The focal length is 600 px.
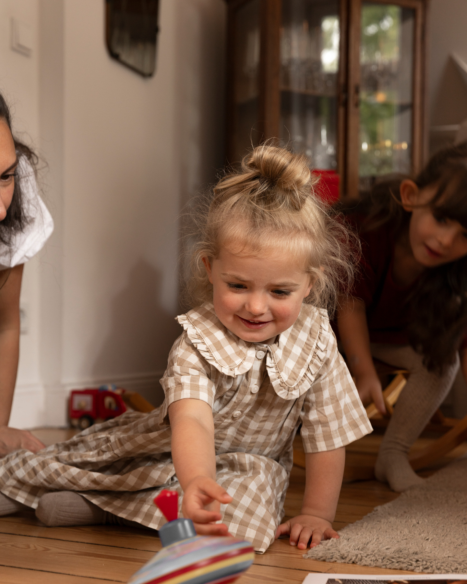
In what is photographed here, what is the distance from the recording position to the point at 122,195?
74.8 inches

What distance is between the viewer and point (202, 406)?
2.40 feet

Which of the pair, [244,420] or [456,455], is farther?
[456,455]

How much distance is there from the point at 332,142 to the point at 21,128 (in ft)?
3.54

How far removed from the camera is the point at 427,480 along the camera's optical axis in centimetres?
113

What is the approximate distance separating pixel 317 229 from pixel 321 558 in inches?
16.2

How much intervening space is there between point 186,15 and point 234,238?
5.58 feet

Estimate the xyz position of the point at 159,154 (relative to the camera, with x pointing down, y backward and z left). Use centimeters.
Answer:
(-47, -207, 25)

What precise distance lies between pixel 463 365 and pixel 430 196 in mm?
367

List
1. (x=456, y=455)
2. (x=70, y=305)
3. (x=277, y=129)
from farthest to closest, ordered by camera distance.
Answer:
(x=277, y=129) → (x=70, y=305) → (x=456, y=455)

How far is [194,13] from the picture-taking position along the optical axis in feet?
7.27

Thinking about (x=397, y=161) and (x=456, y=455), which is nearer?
(x=456, y=455)

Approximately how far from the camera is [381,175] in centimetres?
218

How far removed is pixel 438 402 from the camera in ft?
4.24

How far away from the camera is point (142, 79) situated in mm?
1971

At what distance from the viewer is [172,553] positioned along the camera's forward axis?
0.45 meters

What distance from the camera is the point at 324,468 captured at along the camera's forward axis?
0.85m

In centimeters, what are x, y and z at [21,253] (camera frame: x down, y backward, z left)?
(-7, -108, 38)

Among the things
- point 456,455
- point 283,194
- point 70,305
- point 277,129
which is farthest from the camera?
point 277,129

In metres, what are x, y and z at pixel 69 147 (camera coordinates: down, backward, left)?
(-0.40, -1.67, 0.46)

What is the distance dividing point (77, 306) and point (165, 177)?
609 mm

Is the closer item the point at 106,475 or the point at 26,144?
the point at 106,475

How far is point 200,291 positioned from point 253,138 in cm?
145
